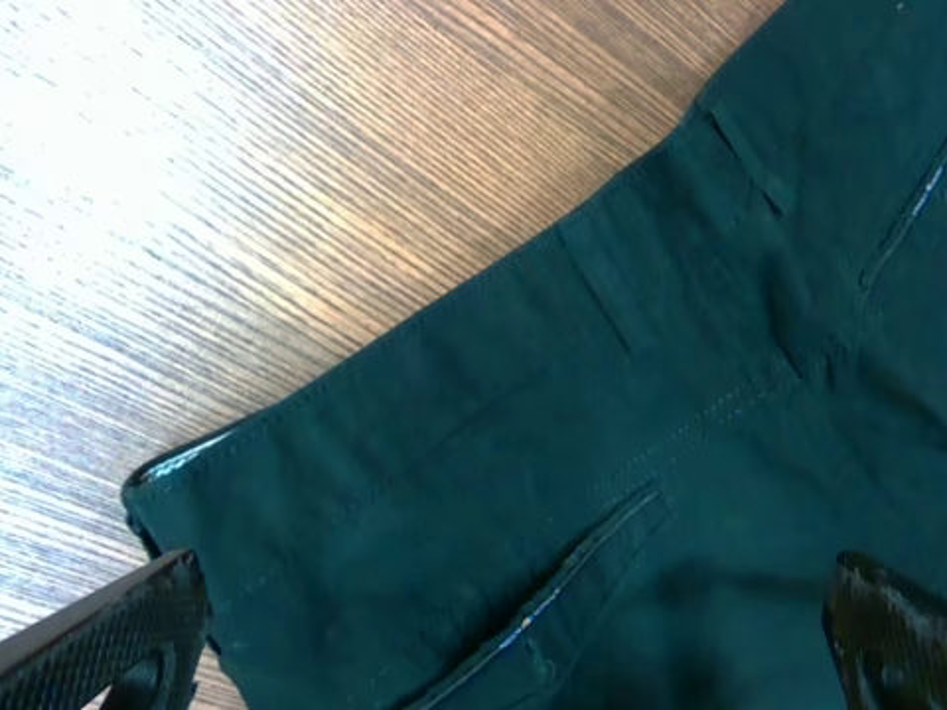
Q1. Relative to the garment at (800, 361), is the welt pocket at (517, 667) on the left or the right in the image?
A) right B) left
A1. B

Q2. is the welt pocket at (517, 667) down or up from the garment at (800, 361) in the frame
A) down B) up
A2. A

